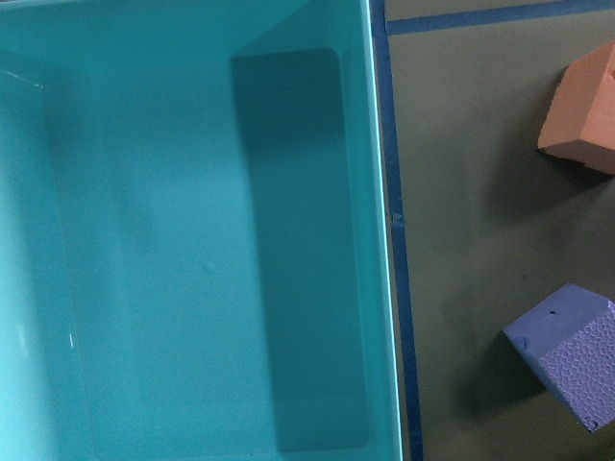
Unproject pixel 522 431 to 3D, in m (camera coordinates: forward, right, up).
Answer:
(0.339, 0.163, -0.151)

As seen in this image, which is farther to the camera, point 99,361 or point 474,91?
point 99,361

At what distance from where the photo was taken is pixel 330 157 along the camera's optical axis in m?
0.324

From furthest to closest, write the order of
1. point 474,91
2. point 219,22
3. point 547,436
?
point 547,436, point 474,91, point 219,22

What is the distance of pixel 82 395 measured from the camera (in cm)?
34.9

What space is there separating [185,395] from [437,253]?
0.221 metres

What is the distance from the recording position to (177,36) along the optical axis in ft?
0.908

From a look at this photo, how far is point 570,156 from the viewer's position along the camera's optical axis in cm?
30.2

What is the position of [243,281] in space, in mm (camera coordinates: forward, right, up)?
(336, -48, -37)

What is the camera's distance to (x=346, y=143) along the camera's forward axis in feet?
1.057

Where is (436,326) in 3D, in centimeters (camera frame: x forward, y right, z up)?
(33.4, 9.6, -7.0)

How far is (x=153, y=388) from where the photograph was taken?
34.8cm

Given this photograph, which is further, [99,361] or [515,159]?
[99,361]

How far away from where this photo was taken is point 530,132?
31.7 cm

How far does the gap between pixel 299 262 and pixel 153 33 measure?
17.9cm

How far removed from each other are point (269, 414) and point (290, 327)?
0.072 m

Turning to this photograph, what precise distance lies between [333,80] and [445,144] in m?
0.092

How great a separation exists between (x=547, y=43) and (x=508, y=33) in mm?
28

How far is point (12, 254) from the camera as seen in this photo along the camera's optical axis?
297 mm

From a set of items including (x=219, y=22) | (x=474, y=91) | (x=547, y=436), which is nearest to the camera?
(x=219, y=22)

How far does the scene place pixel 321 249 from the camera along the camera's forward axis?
0.331 meters

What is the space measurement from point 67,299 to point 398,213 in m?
0.258

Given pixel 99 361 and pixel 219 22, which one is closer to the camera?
pixel 219 22
